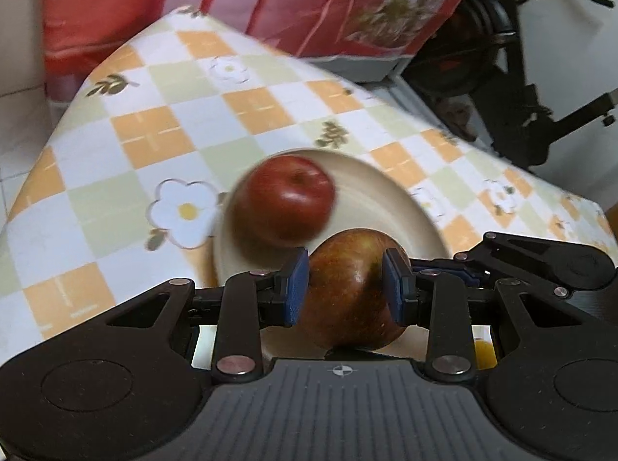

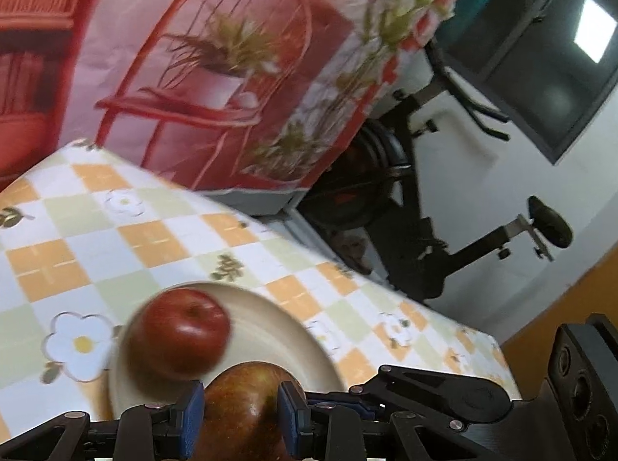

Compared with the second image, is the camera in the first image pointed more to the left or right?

Left.

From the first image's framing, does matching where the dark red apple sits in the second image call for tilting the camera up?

Yes.

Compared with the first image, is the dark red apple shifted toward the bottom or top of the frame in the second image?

Bottom.

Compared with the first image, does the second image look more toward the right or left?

Right.

